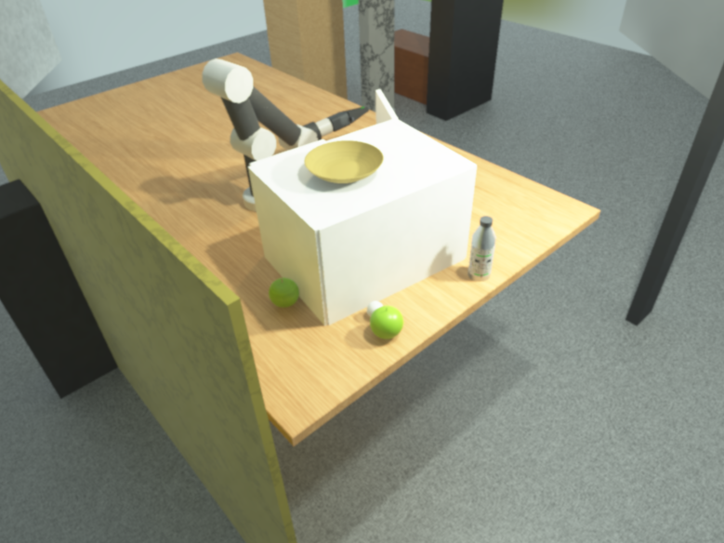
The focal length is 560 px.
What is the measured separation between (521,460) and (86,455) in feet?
5.21

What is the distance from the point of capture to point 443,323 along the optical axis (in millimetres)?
1271

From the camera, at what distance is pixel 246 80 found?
1396 millimetres

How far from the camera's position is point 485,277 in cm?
136.9

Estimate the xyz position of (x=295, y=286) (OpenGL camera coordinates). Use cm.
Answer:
(-15.6, -3.6, -130.2)

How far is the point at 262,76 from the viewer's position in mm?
2467

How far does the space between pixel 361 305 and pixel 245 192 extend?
59.2 cm

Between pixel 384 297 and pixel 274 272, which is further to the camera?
pixel 274 272

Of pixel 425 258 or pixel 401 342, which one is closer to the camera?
pixel 401 342

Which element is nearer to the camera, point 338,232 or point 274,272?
point 338,232

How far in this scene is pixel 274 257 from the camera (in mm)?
1403

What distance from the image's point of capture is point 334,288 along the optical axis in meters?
1.22

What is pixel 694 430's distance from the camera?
2059mm

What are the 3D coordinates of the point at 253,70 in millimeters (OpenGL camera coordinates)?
(-495, 916, -2531)

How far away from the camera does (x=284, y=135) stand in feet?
5.52

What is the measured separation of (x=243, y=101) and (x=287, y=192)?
1.215 ft

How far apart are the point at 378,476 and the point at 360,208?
1.17 meters
